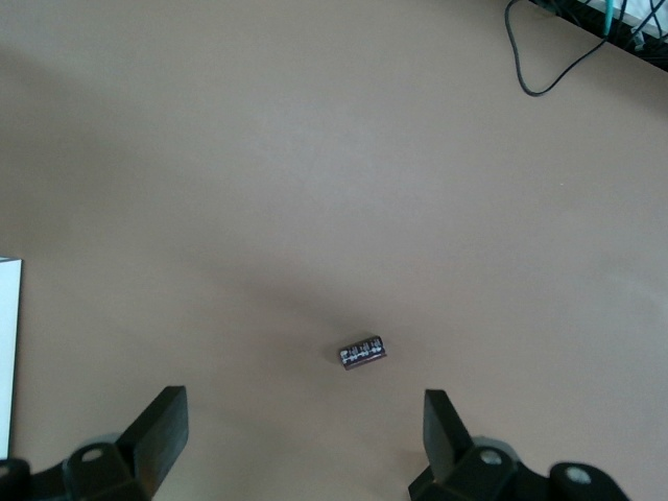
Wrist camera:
how far do I still have to push forward to be even with the black ribbed cylinder located at (363, 351)
Measure in inches.
Answer: 15.0 inches
